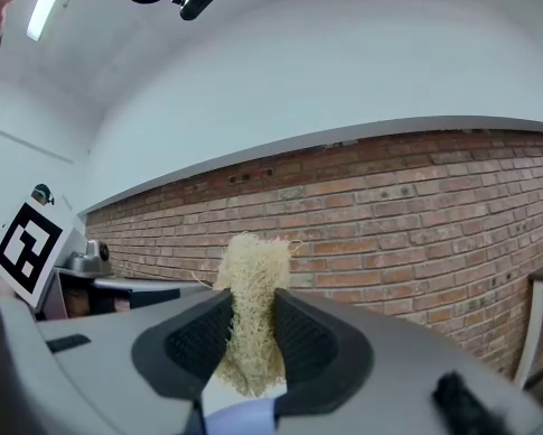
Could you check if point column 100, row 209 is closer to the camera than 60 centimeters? No.
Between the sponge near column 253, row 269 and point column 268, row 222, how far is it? About 605 millimeters.
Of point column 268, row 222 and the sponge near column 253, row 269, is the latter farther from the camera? No.
